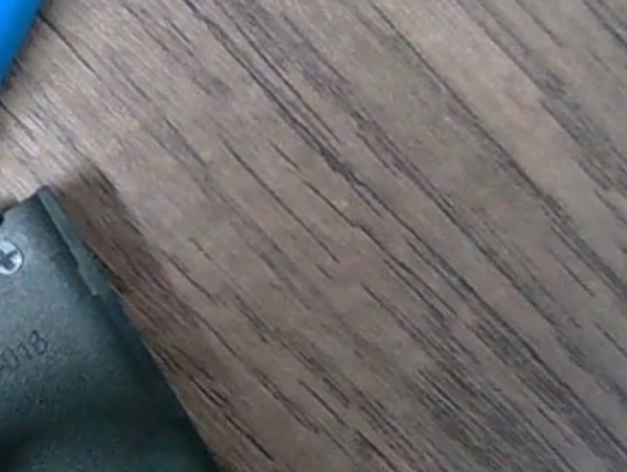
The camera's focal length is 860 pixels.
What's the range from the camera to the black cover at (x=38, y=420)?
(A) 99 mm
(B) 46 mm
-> A
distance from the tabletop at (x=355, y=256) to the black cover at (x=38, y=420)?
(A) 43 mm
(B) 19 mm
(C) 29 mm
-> A
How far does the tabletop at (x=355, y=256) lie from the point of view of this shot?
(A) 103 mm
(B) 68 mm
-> A
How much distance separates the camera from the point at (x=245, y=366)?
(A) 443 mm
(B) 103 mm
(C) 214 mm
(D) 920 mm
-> B
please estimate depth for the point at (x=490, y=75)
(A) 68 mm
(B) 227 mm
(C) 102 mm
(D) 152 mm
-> C
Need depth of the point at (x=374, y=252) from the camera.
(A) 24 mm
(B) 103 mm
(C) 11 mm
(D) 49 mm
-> B
